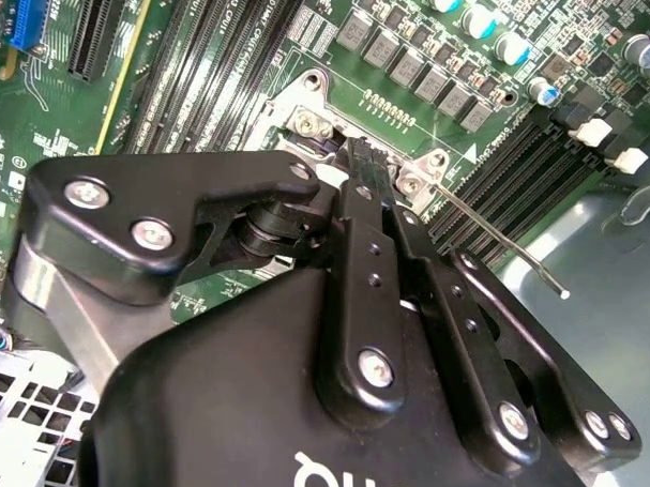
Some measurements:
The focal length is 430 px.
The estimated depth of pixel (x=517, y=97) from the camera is 0.15 meters.
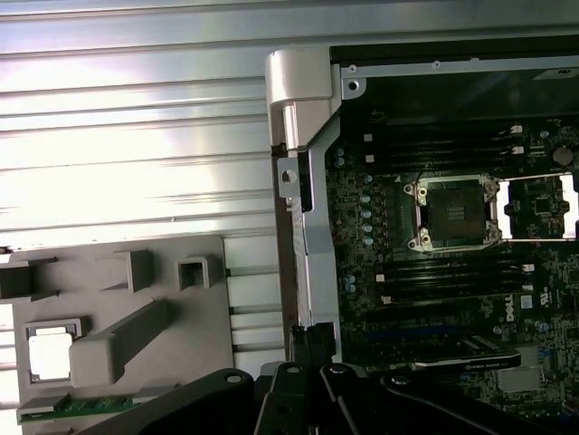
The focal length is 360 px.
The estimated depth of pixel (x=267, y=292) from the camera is 0.37 meters.
